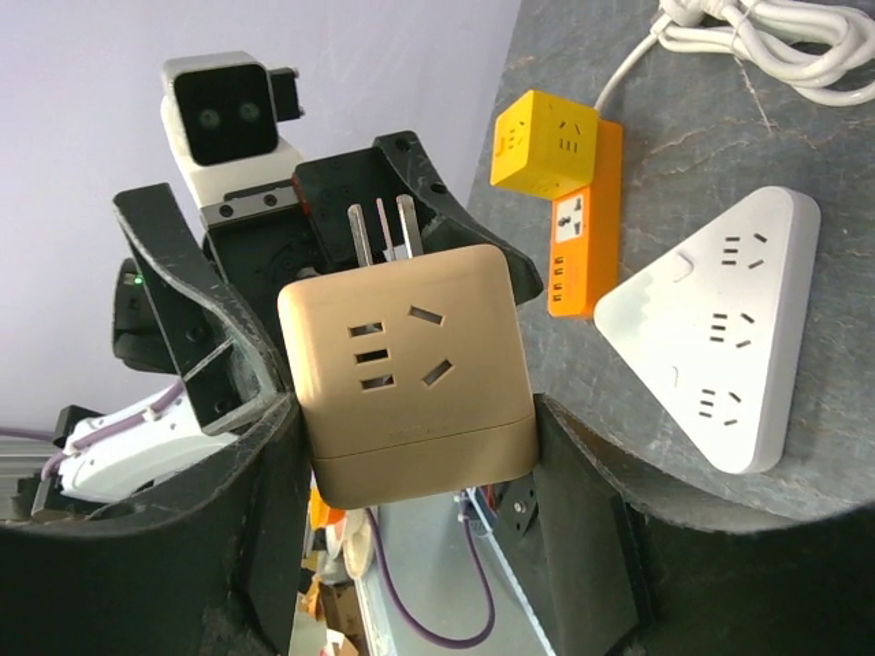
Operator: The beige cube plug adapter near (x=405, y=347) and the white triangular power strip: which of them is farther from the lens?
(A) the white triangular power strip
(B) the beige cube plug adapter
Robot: (A) the white triangular power strip
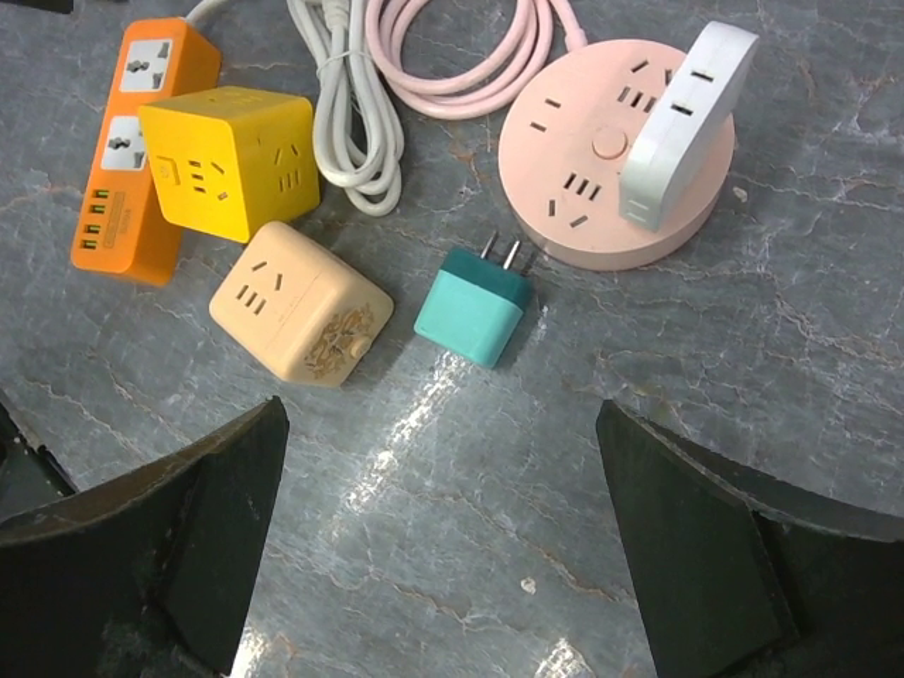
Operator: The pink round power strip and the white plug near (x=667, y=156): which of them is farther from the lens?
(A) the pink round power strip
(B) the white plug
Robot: (A) the pink round power strip
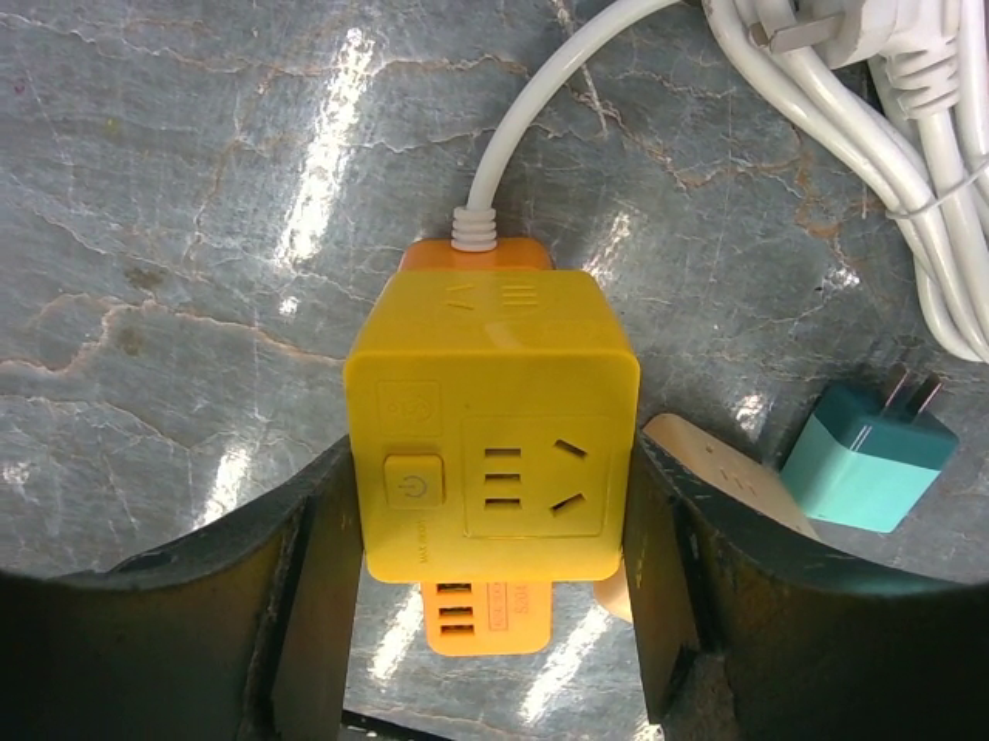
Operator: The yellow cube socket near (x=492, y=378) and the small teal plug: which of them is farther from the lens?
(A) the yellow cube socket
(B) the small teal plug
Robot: (B) the small teal plug
